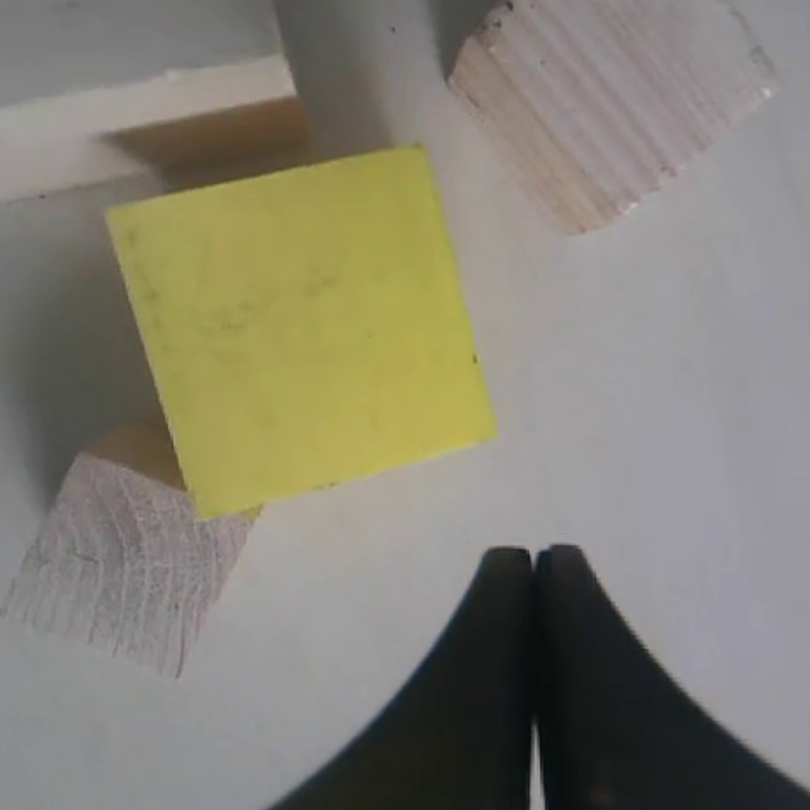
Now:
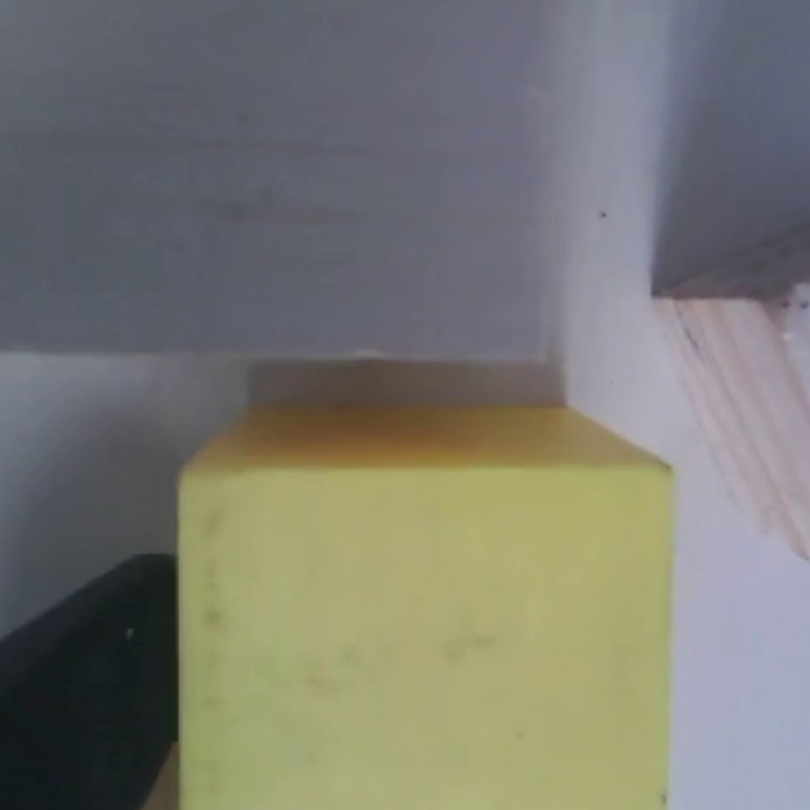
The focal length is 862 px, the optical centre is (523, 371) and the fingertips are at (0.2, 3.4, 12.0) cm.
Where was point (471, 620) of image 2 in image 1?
[318, 269]
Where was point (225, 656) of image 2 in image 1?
[166, 319]
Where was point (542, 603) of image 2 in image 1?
[361, 249]
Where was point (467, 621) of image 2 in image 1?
[315, 270]
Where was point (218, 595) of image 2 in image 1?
[149, 282]
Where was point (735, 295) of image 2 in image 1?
[468, 42]
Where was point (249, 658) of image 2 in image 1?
[182, 318]
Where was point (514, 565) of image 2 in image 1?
[336, 228]
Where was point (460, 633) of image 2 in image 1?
[313, 279]
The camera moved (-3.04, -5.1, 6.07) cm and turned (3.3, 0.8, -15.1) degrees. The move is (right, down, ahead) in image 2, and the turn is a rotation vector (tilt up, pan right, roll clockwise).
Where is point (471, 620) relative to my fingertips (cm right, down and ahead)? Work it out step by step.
In image 1: (318, 269)
Lens distortion: small
Without the rotation = (318, 269) rotated by (-3.3, -0.8, 15.1) degrees = (334, 267)
Parallax in y = 267 - 620 = -353 px
Pixels from centre = 267 - 371 = -104 px
Depth = (focal length · move down - pixels from centre · move ahead) / parallax = (862 · (-5.1) - (-104) · 6.07) / (-353) = (-4396.2 - (-631.28)) / (-353) = -3764.92 / (-353) = 10.7 cm
Right of the camera = (x - centre x) · depth / focal length = (471 - 523) · 10.7 / 862 = -0.6 cm
Down from the camera = (y - centre y) · depth / focal length = (620 - 371) · 10.7 / 862 = 3.1 cm
Offset = (right, down, depth) - fingertips = (-0.6, 3.1, 10.7) - (0.2, 3.4, 12.0) = (-0.8, -0.3, -1.3) cm
Between the fingers? yes
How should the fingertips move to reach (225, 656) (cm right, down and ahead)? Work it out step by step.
In image 1: (166, 319)
Lens distortion: small
Without the rotation = (166, 319) rotated by (-3.3, -0.8, 15.1) degrees = (173, 275)
Parallax in y = 275 - 656 = -381 px
Pixels from centre = 275 - 371 = -96 px
Depth = (focal length · move down - pixels from centre · move ahead) / parallax = (862 · (-5.1) - (-96) · 6.07) / (-381) = (-4396.2 - (-582.72)) / (-381) = -3813.48 / (-381) = 10.0 cm
Right of the camera = (x - centre x) · depth / focal length = (225 - 523) · 10.0 / 862 = -3.5 cm
Down from the camera = (y - centre y) · depth / focal length = (656 - 371) · 10.0 / 862 = 3.3 cm
Offset = (right, down, depth) - fingertips = (-3.5, 3.3, 10.0) - (0.2, 3.4, 12.0) = (-3.7, -0.1, -2.0) cm
Between the fingers? maybe
